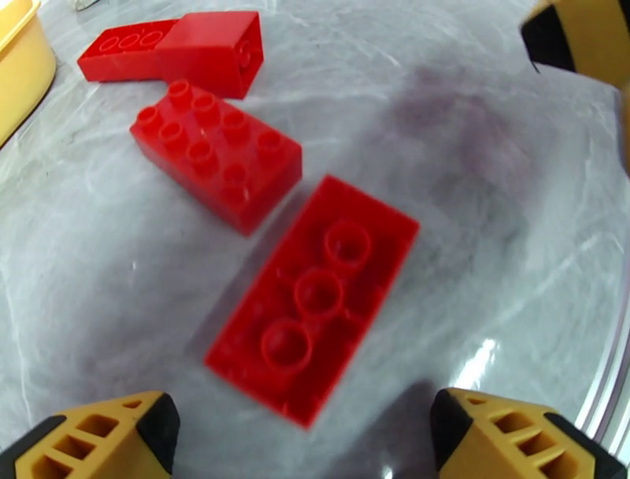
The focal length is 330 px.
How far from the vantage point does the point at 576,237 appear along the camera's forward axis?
0.116 metres

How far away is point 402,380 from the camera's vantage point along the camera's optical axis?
9.7cm

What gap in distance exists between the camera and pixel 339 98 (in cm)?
13.8

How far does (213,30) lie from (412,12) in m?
0.144

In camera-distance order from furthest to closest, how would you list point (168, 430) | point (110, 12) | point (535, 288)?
point (110, 12) → point (535, 288) → point (168, 430)

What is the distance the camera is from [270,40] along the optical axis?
15.5 cm

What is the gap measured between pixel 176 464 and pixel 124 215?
0.313 feet

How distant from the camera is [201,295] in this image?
4.20 inches

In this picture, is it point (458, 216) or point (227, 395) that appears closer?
point (227, 395)

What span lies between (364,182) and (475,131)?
0.216 ft

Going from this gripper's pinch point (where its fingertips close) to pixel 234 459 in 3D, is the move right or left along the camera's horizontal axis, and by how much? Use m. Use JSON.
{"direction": "left", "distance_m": 0.026}

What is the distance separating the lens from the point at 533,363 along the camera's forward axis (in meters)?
0.097

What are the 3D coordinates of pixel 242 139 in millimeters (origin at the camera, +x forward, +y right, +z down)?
(105, -21, -36)

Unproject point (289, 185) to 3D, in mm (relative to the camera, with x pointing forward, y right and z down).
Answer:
(116, -6, -22)

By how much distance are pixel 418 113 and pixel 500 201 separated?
0.054 m

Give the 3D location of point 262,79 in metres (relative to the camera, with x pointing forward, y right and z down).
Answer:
(0.142, -0.021, -0.080)

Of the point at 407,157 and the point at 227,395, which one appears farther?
the point at 407,157

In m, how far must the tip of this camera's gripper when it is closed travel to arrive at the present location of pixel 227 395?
0.028

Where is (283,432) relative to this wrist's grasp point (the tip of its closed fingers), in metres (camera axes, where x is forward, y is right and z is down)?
(0.001, -0.010, 0.009)

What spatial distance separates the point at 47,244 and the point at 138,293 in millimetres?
59

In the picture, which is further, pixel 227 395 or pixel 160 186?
pixel 160 186

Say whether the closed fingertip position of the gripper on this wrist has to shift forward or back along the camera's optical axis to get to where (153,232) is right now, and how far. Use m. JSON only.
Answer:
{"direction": "forward", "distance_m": 0.024}

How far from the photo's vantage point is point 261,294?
0.085 m

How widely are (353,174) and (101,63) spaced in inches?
5.73

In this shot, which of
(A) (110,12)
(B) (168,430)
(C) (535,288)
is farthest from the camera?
(A) (110,12)

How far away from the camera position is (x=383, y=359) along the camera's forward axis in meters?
0.100

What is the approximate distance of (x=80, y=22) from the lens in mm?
187
